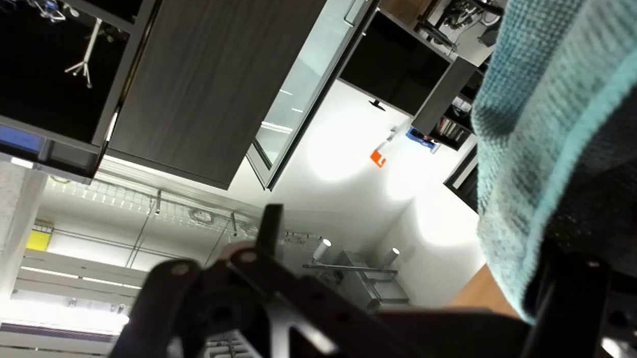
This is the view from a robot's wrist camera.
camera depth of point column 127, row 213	425.8 centimeters
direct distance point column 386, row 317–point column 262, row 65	109.8 centimeters
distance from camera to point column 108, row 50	100.5 centimeters
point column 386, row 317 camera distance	9.1 centimeters
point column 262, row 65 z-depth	110.9 centimeters
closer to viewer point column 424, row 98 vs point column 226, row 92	point column 226, row 92
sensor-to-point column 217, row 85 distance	109.0 centimeters
